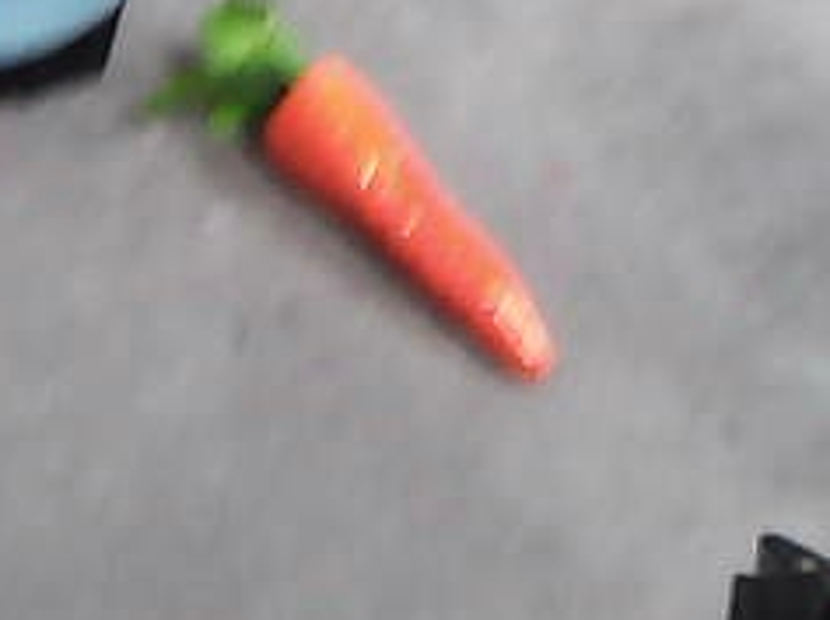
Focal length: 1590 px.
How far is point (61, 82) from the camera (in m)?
0.59
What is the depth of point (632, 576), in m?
0.50
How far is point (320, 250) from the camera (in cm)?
56.5
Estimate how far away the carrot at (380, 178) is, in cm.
58.4
